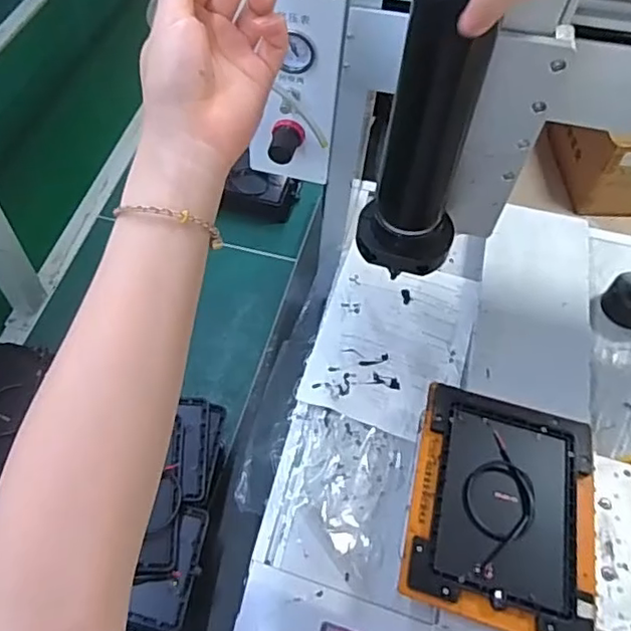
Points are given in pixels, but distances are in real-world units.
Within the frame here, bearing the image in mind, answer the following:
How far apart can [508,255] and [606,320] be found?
0.134 metres

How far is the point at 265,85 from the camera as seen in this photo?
333 millimetres

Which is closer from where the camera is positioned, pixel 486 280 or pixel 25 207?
pixel 486 280

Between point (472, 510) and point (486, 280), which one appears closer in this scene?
point (472, 510)

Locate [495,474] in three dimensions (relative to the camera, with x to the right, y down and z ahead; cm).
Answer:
(16.1, 14.2, 59.1)

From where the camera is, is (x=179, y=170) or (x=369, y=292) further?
(x=369, y=292)

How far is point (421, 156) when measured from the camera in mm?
438

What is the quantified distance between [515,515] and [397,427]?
14.3cm

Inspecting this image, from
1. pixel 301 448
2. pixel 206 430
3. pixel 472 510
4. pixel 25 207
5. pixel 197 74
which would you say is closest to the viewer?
pixel 197 74

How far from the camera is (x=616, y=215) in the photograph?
2.217 meters

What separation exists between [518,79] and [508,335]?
1.144 ft

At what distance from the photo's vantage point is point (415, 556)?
550 millimetres

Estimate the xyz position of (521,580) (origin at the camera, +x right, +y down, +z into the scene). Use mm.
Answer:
(167, 215, 545)

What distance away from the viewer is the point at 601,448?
0.677m

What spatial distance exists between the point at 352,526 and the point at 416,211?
0.318 meters

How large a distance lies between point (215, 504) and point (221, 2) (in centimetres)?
60.8

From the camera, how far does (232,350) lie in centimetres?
89.1

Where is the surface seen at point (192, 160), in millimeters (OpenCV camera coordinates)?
(-63, -80, 287)

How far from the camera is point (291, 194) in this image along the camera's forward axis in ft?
3.525

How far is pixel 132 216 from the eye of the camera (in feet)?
0.930

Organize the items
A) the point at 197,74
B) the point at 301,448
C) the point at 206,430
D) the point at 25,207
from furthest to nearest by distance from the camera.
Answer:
the point at 25,207 > the point at 206,430 > the point at 301,448 > the point at 197,74

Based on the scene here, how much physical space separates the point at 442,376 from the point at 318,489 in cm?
19.4

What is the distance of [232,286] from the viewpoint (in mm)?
930
